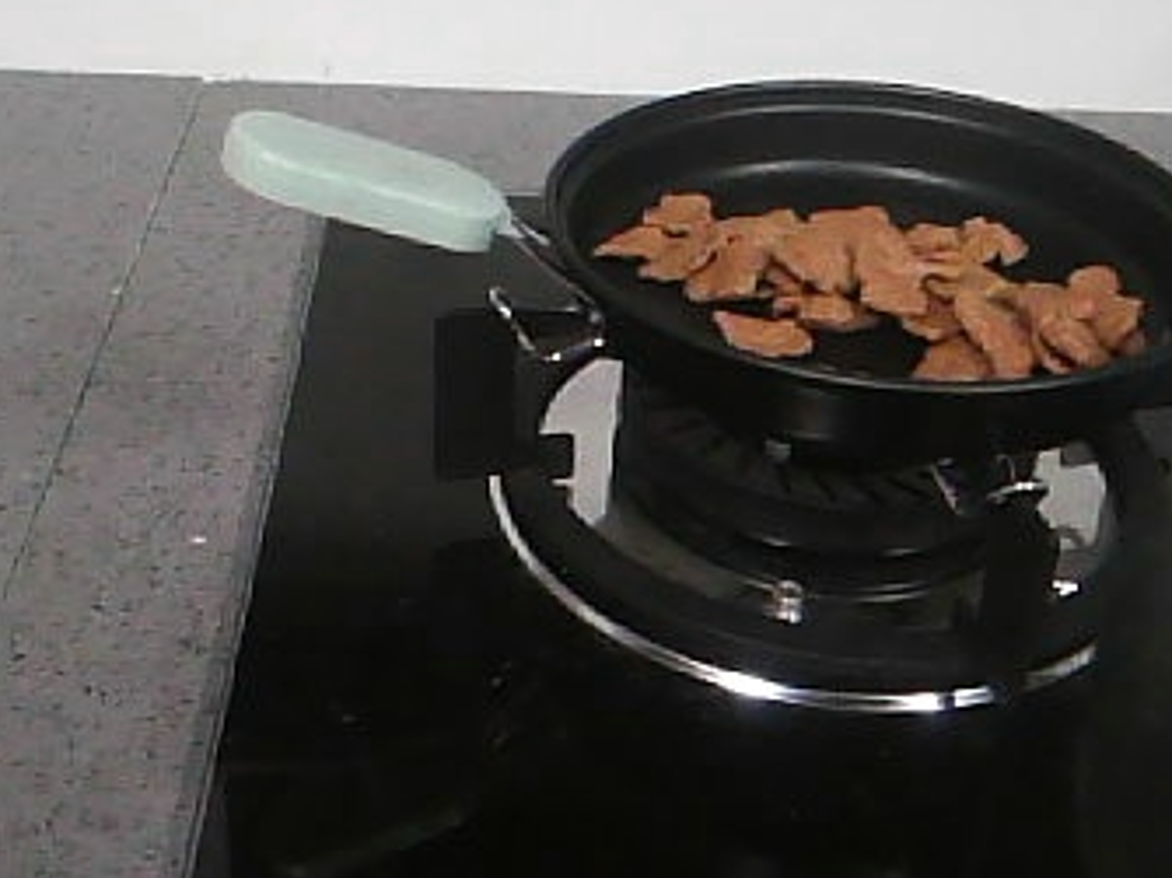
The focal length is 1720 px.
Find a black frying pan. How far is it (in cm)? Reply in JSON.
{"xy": [925, 155], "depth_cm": 48.9}
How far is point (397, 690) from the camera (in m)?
0.397
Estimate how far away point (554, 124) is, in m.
0.673
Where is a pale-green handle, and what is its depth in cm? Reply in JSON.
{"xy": [309, 166], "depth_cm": 36.9}
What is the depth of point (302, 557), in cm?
43.7
